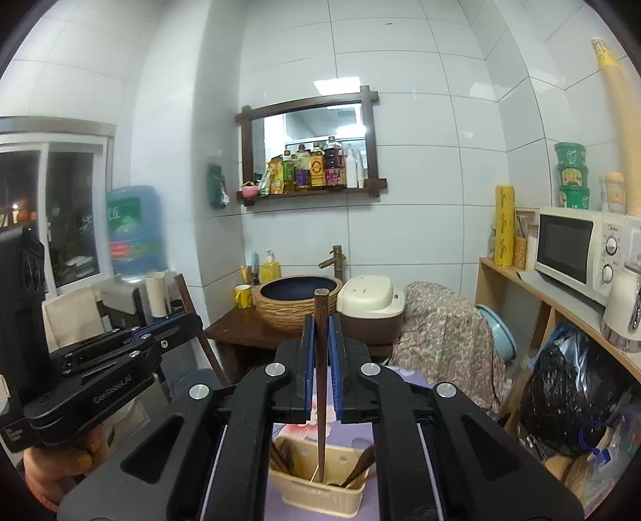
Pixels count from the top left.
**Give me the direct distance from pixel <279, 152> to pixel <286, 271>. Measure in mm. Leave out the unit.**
638

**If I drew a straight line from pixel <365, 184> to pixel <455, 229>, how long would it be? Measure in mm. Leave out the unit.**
498

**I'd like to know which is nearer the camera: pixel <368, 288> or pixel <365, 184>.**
pixel <368, 288>

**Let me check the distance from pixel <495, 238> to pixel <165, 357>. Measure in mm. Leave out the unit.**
1593

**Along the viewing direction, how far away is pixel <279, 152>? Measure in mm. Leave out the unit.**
1206

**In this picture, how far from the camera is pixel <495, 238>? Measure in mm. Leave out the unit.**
914

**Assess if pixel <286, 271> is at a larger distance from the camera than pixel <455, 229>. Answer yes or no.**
Yes.

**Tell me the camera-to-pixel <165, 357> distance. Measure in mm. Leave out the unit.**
894

